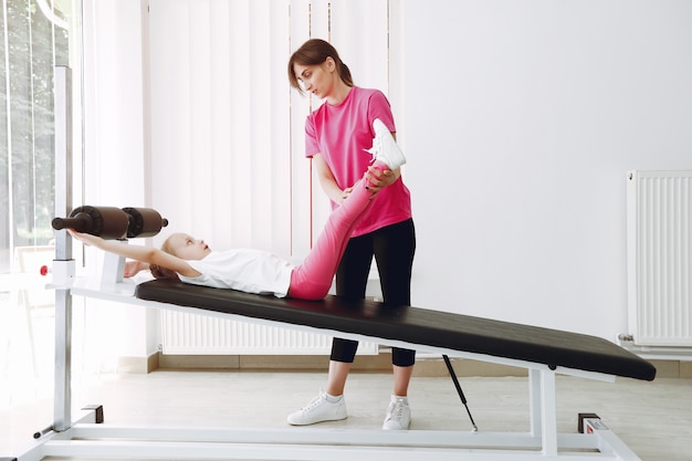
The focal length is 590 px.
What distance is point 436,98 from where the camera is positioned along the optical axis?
2863 millimetres

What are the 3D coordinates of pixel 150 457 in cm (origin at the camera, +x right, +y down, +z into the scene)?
(-57, 66, 171)

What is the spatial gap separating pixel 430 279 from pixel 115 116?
177cm

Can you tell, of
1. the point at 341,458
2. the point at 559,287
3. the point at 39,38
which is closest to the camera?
the point at 341,458

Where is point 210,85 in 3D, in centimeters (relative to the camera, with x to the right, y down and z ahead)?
(-69, -73, 299)

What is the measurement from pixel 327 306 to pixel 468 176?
141 cm

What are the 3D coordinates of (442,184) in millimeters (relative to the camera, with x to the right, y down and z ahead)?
(468, -225, 2857)

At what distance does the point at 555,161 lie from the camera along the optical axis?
2.84m

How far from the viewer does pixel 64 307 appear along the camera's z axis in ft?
6.40

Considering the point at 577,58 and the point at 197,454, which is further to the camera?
the point at 577,58

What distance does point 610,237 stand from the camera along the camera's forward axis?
283cm

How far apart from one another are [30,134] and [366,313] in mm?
1611

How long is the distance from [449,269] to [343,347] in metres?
0.86

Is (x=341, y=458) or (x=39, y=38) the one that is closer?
(x=341, y=458)

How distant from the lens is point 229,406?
243cm

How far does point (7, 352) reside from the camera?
223 centimetres

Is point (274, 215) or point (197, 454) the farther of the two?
point (274, 215)

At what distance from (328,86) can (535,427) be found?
4.32 ft

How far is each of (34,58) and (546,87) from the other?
2264mm

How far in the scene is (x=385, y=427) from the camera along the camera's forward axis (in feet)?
6.98

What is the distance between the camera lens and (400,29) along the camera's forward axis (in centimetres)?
294

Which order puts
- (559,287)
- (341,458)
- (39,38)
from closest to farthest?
(341,458)
(39,38)
(559,287)

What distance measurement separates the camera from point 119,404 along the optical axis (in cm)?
246
